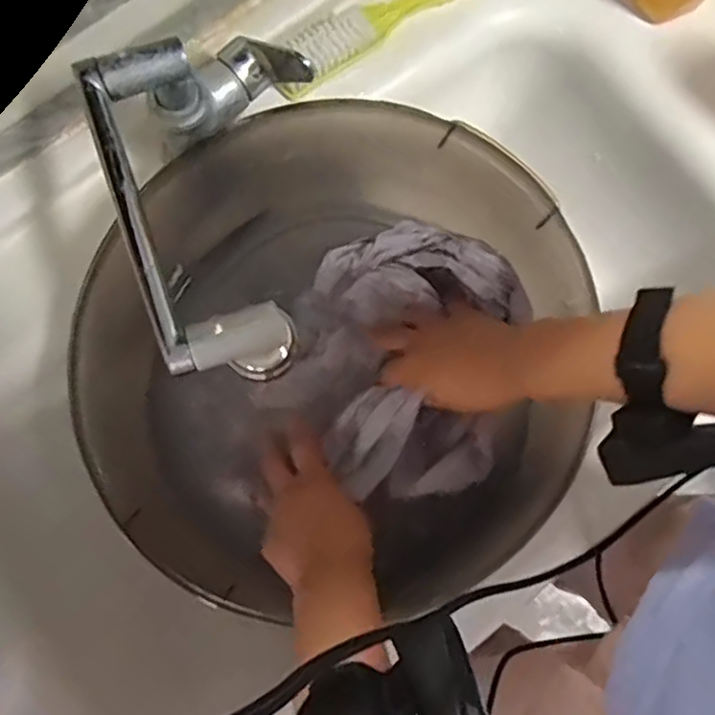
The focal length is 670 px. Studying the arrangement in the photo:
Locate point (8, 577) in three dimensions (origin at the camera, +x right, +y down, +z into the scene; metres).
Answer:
(-0.283, 0.178, 0.545)

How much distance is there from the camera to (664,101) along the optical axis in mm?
565

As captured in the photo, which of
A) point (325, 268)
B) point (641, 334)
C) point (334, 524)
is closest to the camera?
point (641, 334)

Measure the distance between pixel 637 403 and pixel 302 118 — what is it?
11.47 inches

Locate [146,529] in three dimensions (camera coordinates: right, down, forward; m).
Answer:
(-0.156, 0.127, 0.495)

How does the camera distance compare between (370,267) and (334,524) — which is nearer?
(334,524)

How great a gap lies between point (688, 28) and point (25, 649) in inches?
29.08

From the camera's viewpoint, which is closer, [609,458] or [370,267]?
[609,458]

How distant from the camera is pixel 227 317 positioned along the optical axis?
38.6cm

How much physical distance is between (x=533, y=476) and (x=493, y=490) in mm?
33

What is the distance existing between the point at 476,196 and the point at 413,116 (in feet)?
0.266

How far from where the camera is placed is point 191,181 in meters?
0.515

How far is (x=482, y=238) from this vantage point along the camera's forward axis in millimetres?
557

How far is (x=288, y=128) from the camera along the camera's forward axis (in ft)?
1.562

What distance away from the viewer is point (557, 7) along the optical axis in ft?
1.886

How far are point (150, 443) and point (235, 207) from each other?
0.199m

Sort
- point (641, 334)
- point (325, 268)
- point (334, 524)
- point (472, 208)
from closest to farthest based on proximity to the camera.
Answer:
point (641, 334), point (334, 524), point (472, 208), point (325, 268)

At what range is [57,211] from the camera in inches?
21.34

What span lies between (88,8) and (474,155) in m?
0.276

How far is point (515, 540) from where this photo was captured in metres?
0.505

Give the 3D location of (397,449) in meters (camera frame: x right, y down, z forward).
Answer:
(0.031, 0.072, 0.526)

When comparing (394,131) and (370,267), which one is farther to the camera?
(370,267)

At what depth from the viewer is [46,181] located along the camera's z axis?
531mm
